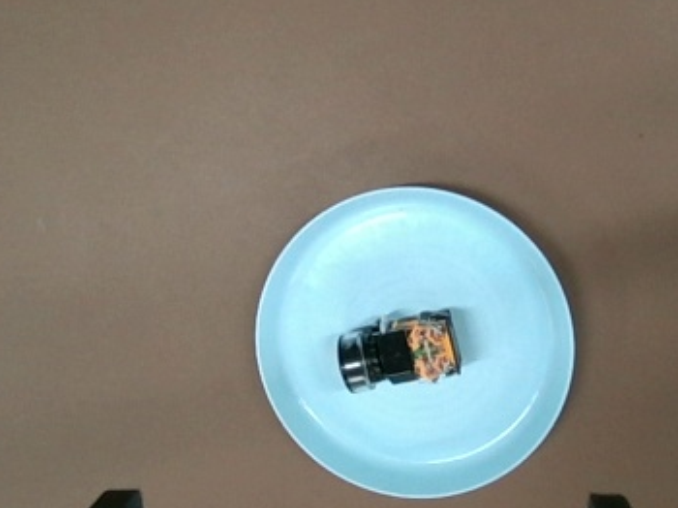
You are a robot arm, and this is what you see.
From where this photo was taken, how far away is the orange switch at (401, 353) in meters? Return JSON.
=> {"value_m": 0.418}
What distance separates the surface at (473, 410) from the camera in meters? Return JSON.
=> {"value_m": 0.444}
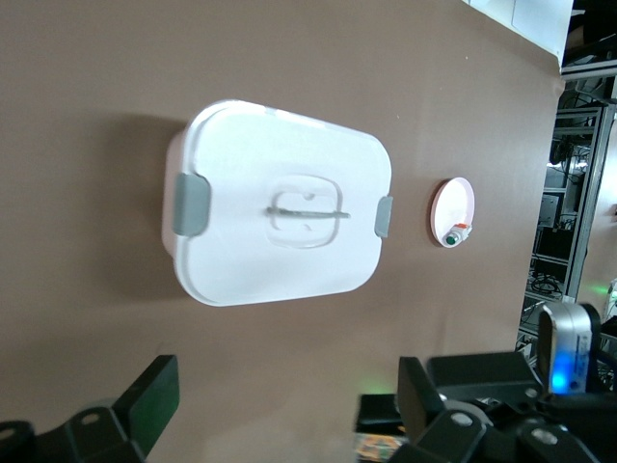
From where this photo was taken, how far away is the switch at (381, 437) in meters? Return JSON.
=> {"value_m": 0.219}
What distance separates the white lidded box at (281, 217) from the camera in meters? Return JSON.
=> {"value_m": 0.464}
